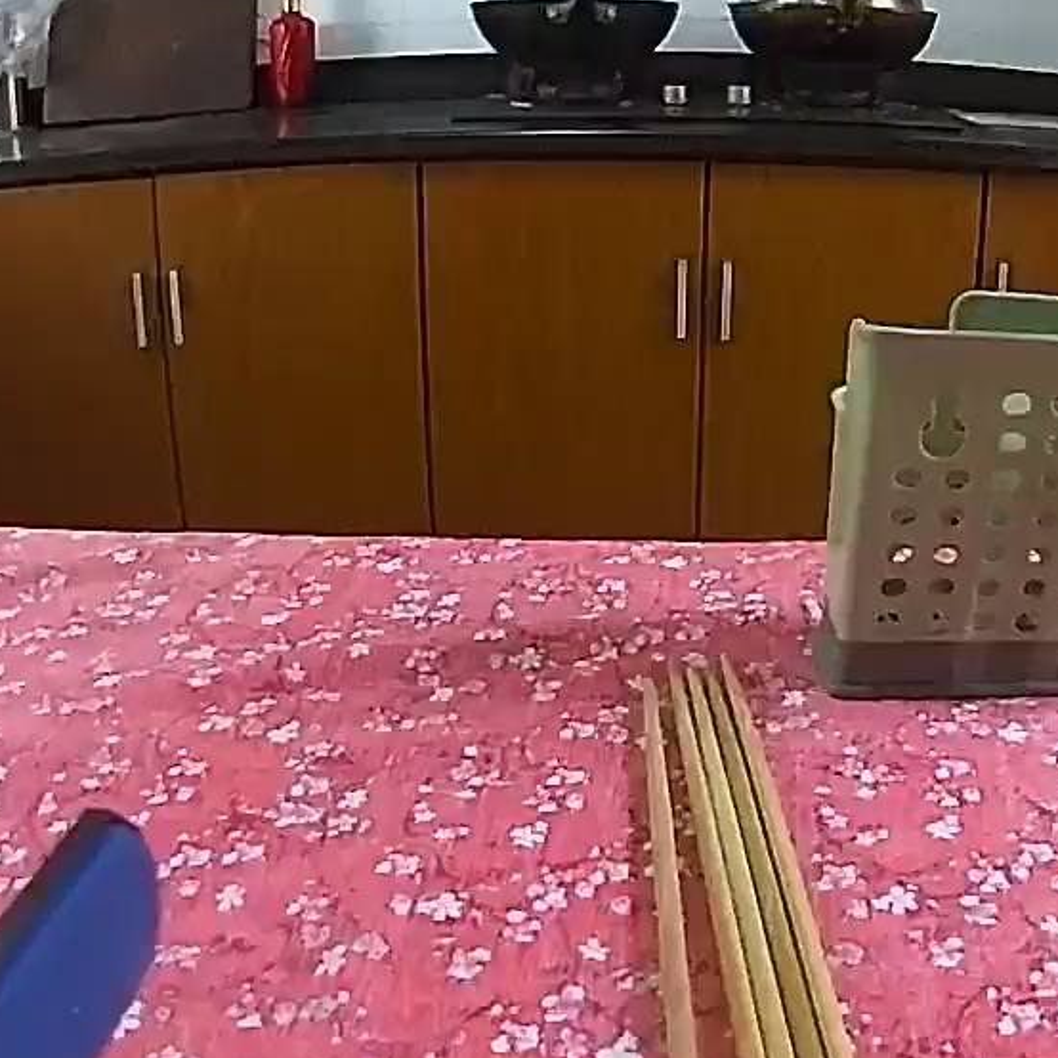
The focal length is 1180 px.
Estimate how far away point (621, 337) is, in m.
1.573
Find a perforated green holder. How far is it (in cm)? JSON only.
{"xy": [1015, 444], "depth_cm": 39.9}
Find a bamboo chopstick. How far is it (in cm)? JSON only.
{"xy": [803, 908], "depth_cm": 31.4}
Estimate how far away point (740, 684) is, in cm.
44.2
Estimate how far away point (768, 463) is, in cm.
164.6
